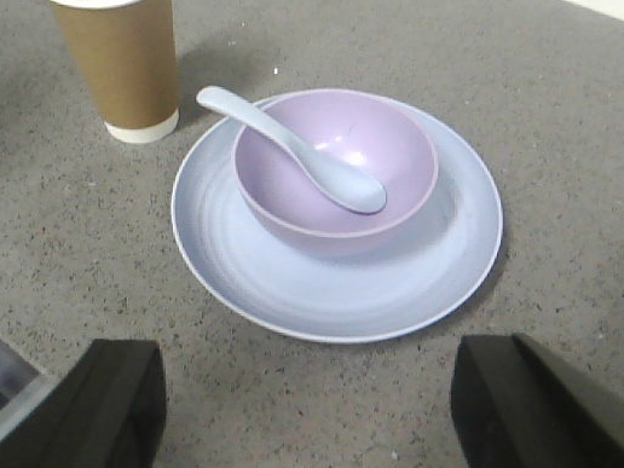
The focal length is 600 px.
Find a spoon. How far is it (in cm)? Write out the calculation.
Location: (350, 185)
Edges: (197, 95), (382, 206)
Size in the image = √((382 − 197)² + (206 − 95)²) = 216 px
True size ≈ 14.8 cm
Distance = focal length × true size / size in the image = 600 × 14.8 / 216 = 41.1 cm
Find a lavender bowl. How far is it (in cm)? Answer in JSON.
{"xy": [352, 125], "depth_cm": 44.2}
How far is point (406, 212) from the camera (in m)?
0.37
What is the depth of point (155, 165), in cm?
46.8
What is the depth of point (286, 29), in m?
0.59
